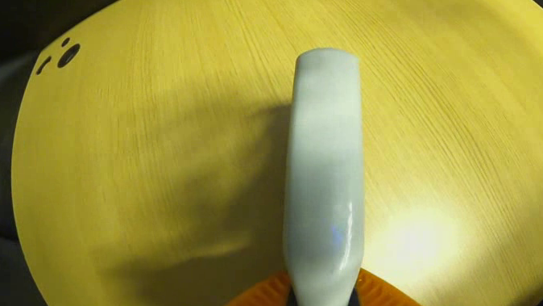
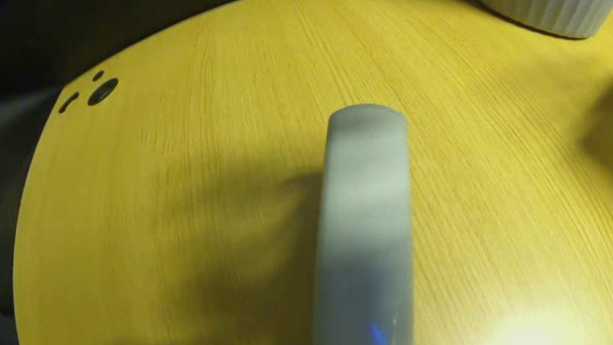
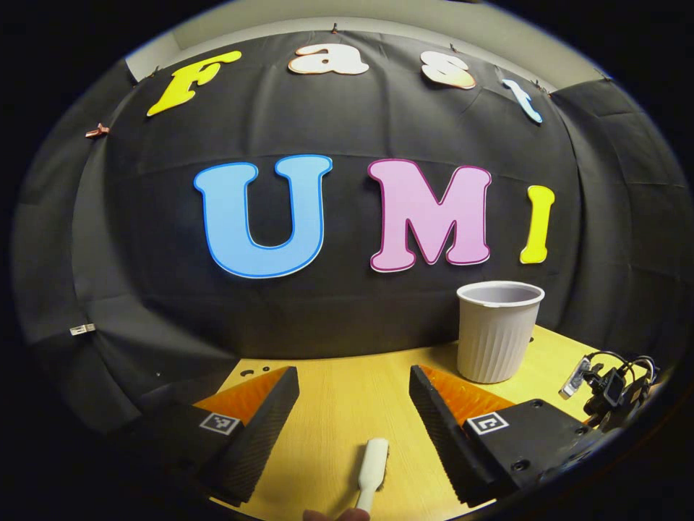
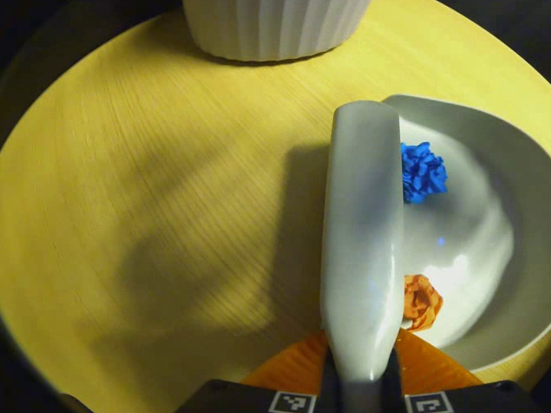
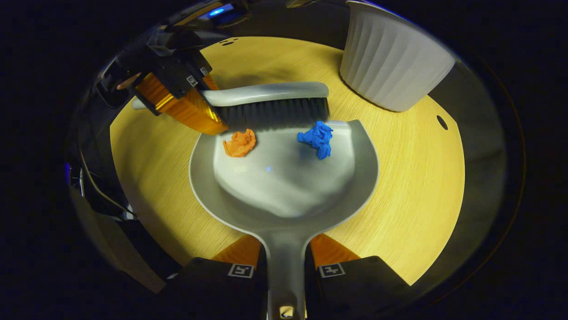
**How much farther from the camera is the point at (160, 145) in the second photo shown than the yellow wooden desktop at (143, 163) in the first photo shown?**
6.8 centimetres

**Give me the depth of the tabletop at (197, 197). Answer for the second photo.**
24.3 centimetres

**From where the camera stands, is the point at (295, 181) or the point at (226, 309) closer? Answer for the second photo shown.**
the point at (226, 309)

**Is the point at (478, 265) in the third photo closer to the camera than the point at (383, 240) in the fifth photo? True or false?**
false

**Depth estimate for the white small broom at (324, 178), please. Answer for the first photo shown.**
9.9 centimetres

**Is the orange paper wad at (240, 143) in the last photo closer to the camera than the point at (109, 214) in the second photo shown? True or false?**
true

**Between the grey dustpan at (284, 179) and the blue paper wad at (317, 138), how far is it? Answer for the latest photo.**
6.8 centimetres

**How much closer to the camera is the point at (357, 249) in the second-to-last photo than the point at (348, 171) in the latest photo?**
6.3 centimetres

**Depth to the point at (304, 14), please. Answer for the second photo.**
37.1 centimetres

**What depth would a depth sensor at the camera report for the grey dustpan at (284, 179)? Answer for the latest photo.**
16.8 centimetres

